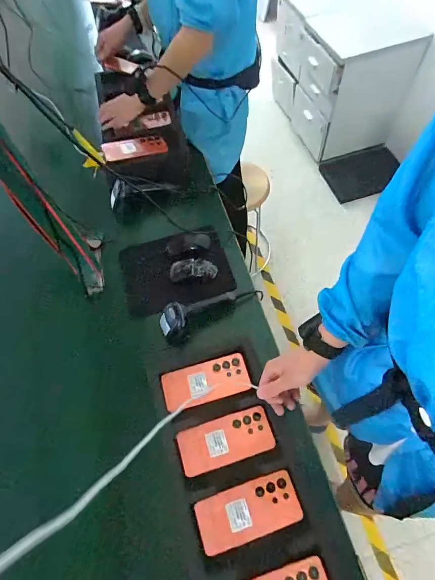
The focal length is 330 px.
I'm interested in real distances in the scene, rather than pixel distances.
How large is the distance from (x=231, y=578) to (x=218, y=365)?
1.129 ft

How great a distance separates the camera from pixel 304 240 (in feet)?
6.07

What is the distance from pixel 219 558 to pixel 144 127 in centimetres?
108.6

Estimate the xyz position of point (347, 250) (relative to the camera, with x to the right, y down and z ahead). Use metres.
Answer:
(0.721, -0.221, 1.825)

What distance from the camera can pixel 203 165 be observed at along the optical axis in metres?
1.04

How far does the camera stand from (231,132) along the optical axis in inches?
43.38

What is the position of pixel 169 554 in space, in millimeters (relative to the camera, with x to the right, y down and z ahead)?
(-77, 426, 529)

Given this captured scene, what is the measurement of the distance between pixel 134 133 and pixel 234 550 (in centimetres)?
107.2

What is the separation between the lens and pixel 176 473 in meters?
0.59

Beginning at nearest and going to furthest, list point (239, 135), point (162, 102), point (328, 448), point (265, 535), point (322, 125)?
point (265, 535), point (162, 102), point (239, 135), point (328, 448), point (322, 125)

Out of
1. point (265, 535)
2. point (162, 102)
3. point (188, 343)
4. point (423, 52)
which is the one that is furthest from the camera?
point (423, 52)

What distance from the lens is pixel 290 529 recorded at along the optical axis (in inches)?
21.79

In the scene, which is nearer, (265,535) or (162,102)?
(265,535)

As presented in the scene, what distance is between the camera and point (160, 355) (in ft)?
2.27

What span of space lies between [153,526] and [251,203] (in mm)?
1107

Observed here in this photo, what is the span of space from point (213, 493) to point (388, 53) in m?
1.92

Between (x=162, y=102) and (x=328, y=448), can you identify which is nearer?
(x=162, y=102)

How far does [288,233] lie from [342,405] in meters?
1.40

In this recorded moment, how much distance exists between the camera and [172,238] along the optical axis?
33.87 inches

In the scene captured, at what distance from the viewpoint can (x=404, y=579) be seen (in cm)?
109.0

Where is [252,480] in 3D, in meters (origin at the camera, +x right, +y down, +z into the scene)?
(0.062, 0.341, 0.587)

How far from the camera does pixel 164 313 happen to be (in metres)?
0.72

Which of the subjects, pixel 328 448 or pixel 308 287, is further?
pixel 308 287
